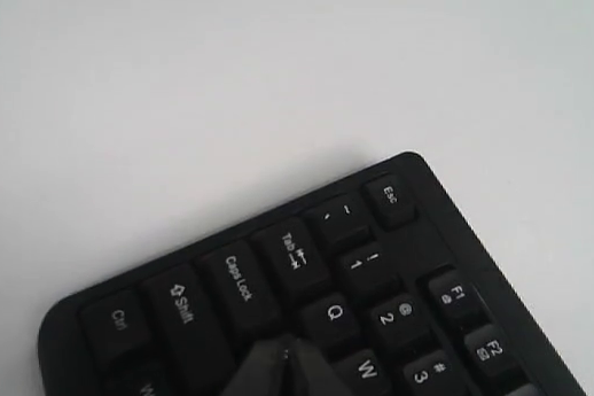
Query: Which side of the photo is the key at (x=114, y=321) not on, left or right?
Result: Right
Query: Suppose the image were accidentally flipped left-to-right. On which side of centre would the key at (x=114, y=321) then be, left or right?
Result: Right
